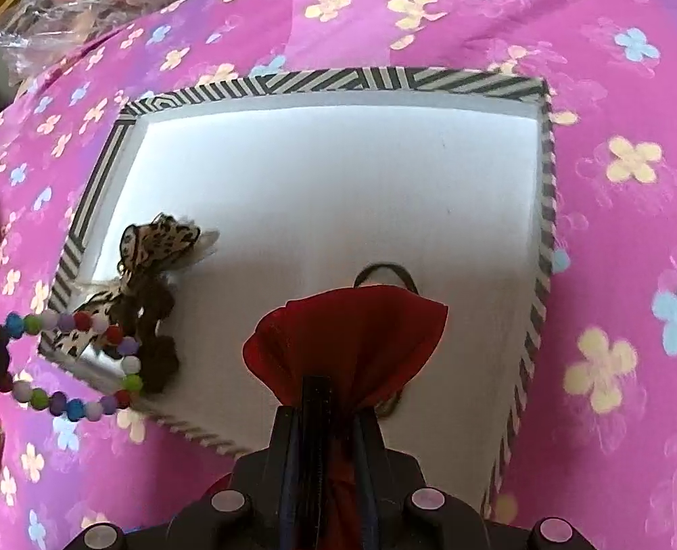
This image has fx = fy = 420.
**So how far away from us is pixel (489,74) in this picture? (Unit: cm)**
20.1

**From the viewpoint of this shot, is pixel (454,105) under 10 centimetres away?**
No.

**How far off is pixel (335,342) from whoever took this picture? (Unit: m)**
0.114

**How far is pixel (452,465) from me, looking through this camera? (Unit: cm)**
18.2

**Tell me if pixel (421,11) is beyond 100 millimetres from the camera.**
Yes.

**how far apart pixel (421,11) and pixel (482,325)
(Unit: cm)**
25.1

